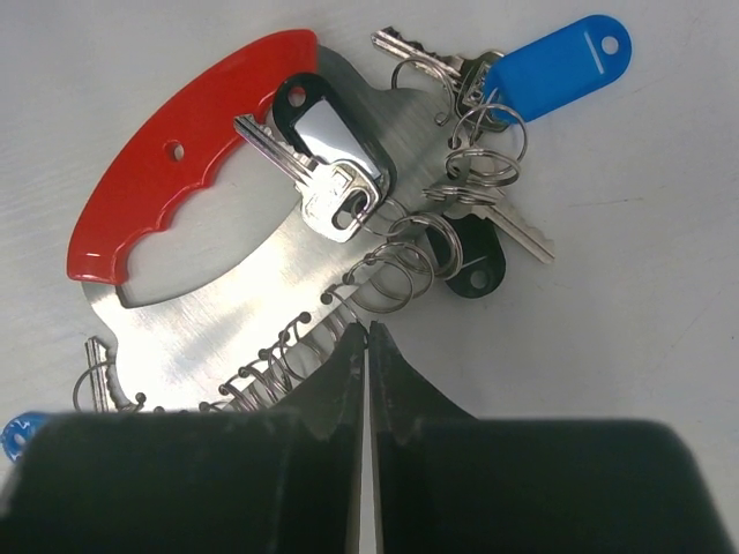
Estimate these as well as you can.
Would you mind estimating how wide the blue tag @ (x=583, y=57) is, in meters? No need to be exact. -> 0.02 meters
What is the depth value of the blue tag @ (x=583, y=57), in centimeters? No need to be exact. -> 15 centimeters
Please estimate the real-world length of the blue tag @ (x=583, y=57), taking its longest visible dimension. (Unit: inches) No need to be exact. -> 2 inches
